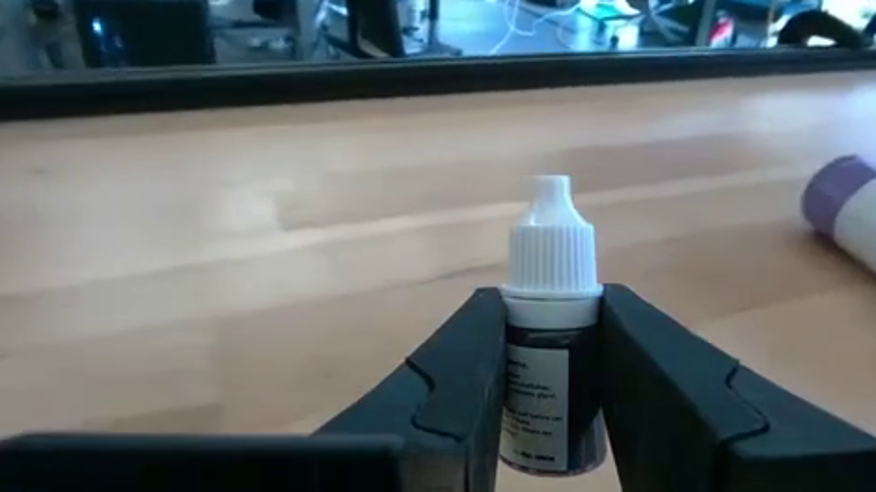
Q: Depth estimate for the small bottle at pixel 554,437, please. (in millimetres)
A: Its depth is about 89 millimetres.
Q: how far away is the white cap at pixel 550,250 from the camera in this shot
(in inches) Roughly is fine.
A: The camera is 4 inches from the white cap at pixel 550,250.
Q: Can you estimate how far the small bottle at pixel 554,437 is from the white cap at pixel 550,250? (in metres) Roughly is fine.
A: Best guess: 0.03 metres.
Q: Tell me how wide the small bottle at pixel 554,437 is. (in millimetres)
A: I'd put it at 13 millimetres.
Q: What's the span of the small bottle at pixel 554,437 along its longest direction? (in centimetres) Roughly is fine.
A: It comes to about 5 centimetres.
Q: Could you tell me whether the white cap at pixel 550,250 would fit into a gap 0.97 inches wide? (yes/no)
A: yes
